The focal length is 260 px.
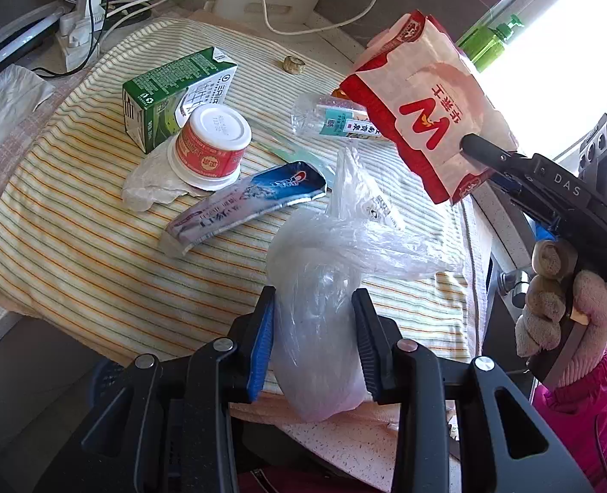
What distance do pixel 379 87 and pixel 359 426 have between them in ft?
0.989

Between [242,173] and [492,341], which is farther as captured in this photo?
[492,341]

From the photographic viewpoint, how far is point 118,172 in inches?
7.21

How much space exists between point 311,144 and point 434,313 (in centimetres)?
24.3

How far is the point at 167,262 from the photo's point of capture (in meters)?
0.183

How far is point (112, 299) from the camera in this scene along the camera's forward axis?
16.0cm

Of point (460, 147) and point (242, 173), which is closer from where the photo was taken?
point (460, 147)

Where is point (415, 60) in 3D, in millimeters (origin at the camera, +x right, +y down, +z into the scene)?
(82, -136, 146)

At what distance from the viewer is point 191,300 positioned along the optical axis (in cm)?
18.3

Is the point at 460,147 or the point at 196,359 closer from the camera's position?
the point at 196,359

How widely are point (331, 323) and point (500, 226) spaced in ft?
1.977

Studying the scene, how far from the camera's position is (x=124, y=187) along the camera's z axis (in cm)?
17.4

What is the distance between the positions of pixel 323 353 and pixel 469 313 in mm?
298

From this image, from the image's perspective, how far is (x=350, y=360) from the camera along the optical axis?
3.93 inches

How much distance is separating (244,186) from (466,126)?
191mm

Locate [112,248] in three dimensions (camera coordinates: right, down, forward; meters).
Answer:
(-0.147, 0.004, 0.165)

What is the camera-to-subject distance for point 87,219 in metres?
0.159

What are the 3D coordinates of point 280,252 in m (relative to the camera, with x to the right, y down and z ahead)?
(-0.011, 0.003, 0.124)

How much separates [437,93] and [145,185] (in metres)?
0.240

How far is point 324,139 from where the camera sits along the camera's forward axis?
12.17 inches

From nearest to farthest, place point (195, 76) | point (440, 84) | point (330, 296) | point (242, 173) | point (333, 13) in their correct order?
point (330, 296) → point (440, 84) → point (195, 76) → point (242, 173) → point (333, 13)

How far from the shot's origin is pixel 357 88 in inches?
7.05

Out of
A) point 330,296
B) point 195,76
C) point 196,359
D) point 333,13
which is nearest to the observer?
point 196,359
